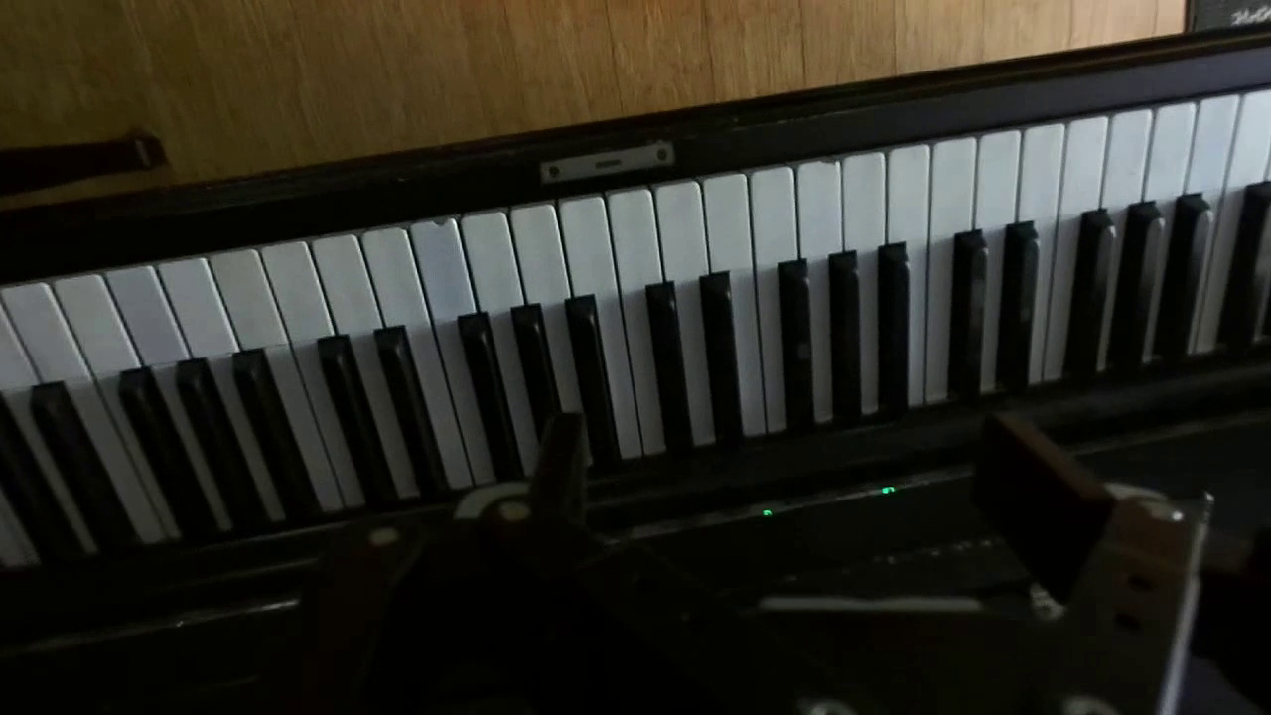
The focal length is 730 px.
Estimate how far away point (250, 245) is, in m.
0.35
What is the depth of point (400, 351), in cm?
36.1
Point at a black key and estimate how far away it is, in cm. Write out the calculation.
Location: (196, 383)
Endpoints: (186, 361), (252, 530)
Apparent span = √((252 − 186)² + (530 − 361)²) = 181 px
Actual span ≈ 9.6 cm
Depth = focal length × actual span ÷ apparent span = 730 × 9.6 ÷ 181 = 38.7 cm
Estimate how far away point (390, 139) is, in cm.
107.0
